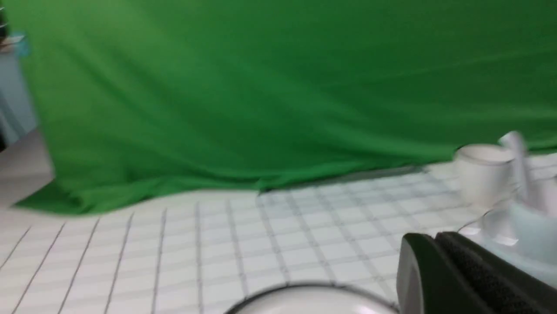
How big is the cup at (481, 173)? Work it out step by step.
Physical span ≈ 8.9 cm
Edges: (477, 206), (485, 144)
Apparent span = √((485 − 477)² + (206 − 144)²) = 63 px
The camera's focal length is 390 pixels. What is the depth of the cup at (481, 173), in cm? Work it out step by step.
Depth = focal length × physical span ÷ apparent span = 390 × 8.9 ÷ 63 = 55.1 cm
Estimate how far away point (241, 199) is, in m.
0.60
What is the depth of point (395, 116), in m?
0.68
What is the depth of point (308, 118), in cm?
64.7
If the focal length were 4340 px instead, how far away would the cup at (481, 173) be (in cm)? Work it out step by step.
Depth = focal length × physical span ÷ apparent span = 4340 × 8.9 ÷ 63 = 613.1 cm
